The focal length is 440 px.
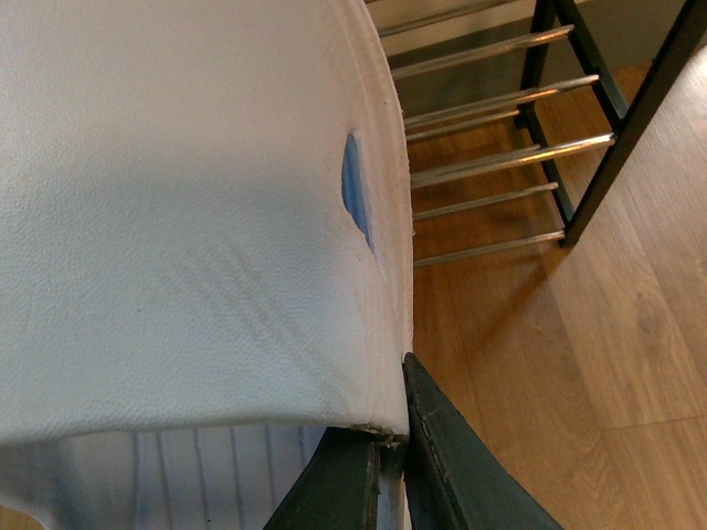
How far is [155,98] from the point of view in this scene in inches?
2.73

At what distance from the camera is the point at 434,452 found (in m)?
0.068

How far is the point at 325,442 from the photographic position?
0.219ft

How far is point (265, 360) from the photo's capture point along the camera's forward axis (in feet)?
0.201

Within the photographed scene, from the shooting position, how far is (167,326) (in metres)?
0.060

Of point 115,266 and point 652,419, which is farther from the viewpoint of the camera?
point 652,419

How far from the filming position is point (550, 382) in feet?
1.634

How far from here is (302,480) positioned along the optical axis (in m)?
0.061

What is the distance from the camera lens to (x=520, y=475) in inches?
18.44

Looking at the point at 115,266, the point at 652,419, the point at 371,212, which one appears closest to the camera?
the point at 115,266

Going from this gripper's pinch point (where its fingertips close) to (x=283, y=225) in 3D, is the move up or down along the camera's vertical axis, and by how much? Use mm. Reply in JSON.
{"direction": "up", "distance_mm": 29}

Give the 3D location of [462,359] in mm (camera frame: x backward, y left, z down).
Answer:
(-527, -130, 107)

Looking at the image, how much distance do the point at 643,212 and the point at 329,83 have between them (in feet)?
1.967

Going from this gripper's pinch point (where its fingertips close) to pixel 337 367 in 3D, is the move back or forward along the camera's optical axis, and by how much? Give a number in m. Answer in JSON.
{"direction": "back", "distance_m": 0.034}

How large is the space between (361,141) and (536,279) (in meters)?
0.512

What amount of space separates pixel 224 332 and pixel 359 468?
1.08 inches

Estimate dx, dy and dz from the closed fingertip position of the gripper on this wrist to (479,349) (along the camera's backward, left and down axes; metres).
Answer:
(-0.427, -0.144, 0.073)

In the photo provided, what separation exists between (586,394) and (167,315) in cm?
52.9

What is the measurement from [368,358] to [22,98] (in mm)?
67

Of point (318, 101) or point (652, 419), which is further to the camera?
point (652, 419)

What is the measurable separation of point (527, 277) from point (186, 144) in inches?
21.33

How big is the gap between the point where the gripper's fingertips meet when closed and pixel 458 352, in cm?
45.4

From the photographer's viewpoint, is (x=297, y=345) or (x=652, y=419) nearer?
(x=297, y=345)

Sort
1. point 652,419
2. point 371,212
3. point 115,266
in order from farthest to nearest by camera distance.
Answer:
point 652,419 > point 371,212 > point 115,266

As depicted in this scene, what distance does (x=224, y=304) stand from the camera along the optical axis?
0.062 m

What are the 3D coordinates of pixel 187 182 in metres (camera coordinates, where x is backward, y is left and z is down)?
(-0.066, 0.025, -0.013)

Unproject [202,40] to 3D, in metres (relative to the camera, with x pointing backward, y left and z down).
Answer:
(-0.074, 0.026, -0.039)
